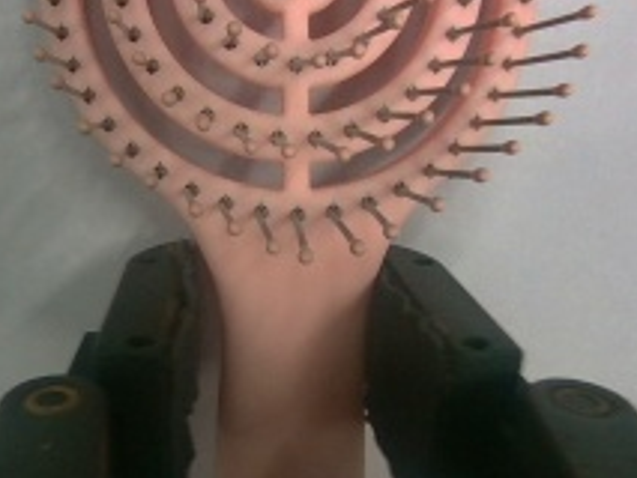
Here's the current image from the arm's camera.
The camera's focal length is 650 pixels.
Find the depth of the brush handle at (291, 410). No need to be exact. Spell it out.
Nine centimetres
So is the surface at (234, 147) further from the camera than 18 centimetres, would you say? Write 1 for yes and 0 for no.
0
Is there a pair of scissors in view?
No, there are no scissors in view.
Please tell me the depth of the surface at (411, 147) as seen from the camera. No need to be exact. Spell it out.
Nine centimetres
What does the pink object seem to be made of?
Plastic, by the look of it.
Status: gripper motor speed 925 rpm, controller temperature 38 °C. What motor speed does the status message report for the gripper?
The gripper motor speed is reported as 925 rpm.
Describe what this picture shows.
A pink hairbrush with ball-tipped bristles and curved openings in its head sits with its handle between two dark gripper fingers, over a plain pale grey surface.
